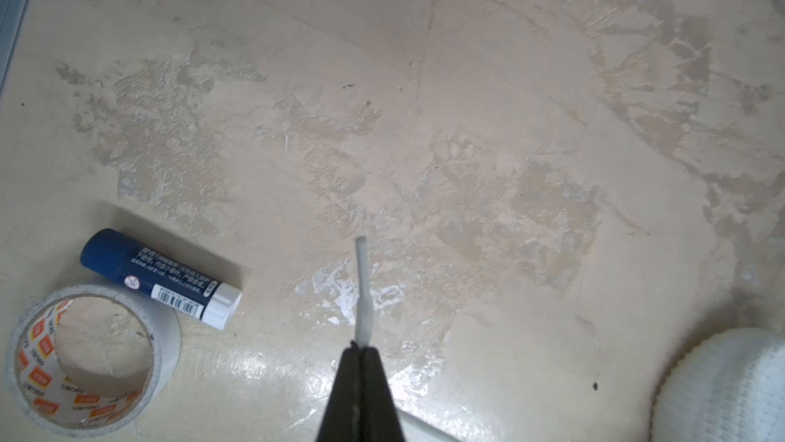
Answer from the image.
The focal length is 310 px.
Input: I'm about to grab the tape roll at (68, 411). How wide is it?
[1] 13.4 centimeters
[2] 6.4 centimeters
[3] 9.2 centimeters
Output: 3
